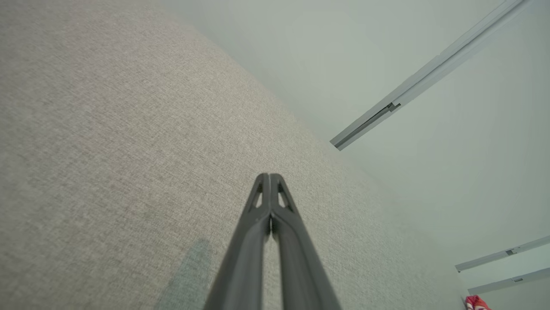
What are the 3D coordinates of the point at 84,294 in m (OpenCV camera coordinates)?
(-0.091, 0.063, 0.094)

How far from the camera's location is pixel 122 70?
18.4 cm

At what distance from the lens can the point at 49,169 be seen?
0.366ft

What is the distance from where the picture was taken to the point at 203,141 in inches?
7.66

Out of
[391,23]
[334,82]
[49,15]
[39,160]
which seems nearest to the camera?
[39,160]

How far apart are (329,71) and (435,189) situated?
64.3 cm

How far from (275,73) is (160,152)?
0.56 m

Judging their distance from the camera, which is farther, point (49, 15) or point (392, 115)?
point (392, 115)

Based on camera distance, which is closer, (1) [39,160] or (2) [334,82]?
(1) [39,160]

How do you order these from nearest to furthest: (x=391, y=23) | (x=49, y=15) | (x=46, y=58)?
(x=46, y=58) → (x=49, y=15) → (x=391, y=23)

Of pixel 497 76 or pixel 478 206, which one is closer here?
pixel 497 76

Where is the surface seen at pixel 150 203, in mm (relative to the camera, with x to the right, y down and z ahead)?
(-82, 26, 136)

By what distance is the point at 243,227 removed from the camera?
0.07 meters

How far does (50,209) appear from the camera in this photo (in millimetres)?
103

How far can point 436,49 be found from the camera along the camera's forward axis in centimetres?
55.5

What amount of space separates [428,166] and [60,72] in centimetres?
96.8

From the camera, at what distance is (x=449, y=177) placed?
0.79m

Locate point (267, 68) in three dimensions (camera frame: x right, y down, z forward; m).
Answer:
(-0.025, -0.288, 0.643)

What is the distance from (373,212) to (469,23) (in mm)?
569

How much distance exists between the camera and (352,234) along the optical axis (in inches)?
10.44

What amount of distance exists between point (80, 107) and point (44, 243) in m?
0.09

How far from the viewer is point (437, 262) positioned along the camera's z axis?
0.43 metres

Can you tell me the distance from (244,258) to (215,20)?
68.9 cm
